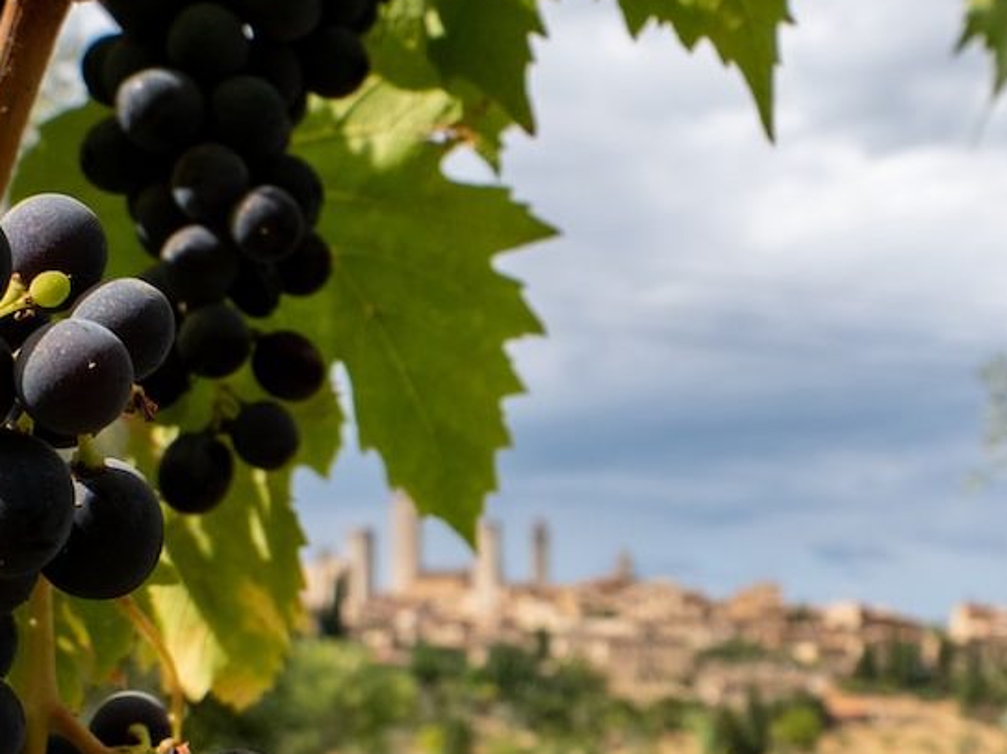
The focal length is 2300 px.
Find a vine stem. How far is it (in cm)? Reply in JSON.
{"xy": [32, 747], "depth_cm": 25.8}
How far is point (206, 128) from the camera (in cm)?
32.0
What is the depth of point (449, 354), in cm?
39.8
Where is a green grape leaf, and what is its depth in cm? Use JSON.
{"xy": [416, 297], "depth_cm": 39.5}
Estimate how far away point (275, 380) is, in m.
0.33
